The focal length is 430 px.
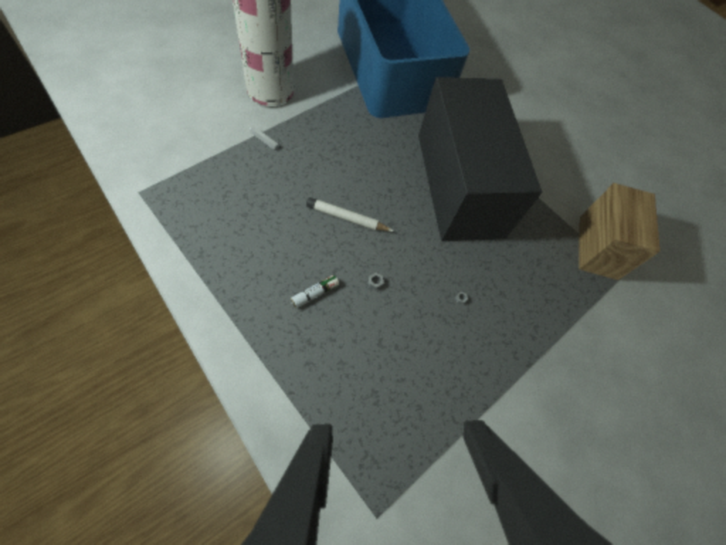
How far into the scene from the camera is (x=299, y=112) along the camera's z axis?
487 mm

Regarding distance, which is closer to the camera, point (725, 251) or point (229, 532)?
point (725, 251)

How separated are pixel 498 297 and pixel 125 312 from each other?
1.059 meters

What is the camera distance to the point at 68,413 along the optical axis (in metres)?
1.020

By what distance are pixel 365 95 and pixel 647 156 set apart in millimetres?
347

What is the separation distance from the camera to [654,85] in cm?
58.3

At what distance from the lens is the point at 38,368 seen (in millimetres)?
1058

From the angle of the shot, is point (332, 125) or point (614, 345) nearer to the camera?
point (614, 345)

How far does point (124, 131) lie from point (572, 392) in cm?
50.4

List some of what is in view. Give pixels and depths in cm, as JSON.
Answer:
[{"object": "nut", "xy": [377, 277], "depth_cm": 39.9}, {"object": "can", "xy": [265, 48], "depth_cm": 41.8}, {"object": "box", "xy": [475, 161], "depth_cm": 37.7}, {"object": "pen", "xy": [346, 215], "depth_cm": 42.0}, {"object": "battery", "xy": [314, 291], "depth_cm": 37.9}, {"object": "bin", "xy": [400, 40], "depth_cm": 56.0}]

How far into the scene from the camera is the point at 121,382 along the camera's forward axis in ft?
3.492

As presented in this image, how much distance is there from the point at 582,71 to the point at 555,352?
40.9 cm

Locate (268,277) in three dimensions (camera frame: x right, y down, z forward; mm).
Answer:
(-86, 5, 391)

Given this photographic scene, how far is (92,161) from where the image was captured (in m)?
0.427

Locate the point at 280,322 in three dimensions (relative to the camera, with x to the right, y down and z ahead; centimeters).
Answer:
(-7.2, 4.4, 37.3)

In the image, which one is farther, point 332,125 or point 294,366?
point 332,125

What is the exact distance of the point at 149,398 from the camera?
105.6 centimetres

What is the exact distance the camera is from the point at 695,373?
1.302ft
